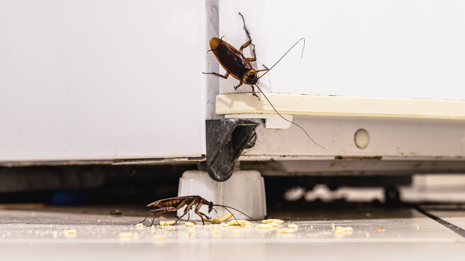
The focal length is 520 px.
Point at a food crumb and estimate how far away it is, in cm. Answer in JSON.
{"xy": [220, 219], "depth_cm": 27.8}
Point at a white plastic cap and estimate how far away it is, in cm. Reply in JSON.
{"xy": [226, 193], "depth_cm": 29.0}
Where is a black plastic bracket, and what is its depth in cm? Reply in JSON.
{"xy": [226, 145], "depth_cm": 27.9}
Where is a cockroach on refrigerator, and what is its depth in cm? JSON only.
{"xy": [243, 65], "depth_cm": 25.6}
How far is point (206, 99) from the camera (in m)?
0.28
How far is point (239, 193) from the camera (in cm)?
29.0
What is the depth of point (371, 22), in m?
0.28
